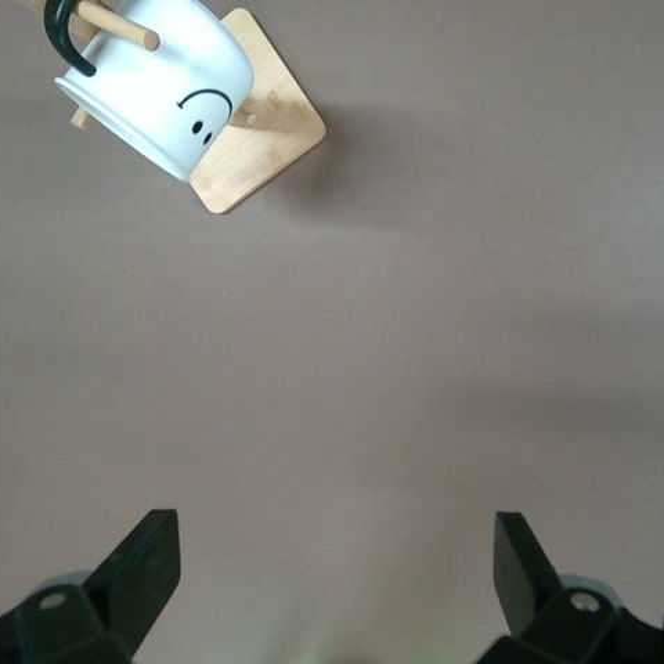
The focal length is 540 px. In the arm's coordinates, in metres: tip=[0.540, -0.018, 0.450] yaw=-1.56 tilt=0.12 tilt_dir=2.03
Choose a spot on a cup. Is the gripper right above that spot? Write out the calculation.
Cup: pixel (168, 100)
Going straight down, the gripper lands at: (404, 337)
Error right in the image ≈ -0.122 m
Error up in the image ≈ 0.180 m
Image right, in the arm's axes = (cos(yaw), sin(yaw)) = (cos(-1.56), sin(-1.56)) = (0.011, -1.000)
Image up, in the arm's axes = (-sin(yaw), cos(yaw)) = (1.000, 0.011)
Move = error right × image right + error up × image up = -0.122 × (0.011, -1.000) + 0.180 × (1.000, 0.011) = (0.179, 0.124) m
Target = tip + move = (0.540, -0.018) + (0.179, 0.124) = (0.719, 0.106) m
Distance to move = √(0.179² + 0.124²) = 0.218 m
Lined up (within 0.02 m)? 0.218 ≥ 0.02, so no
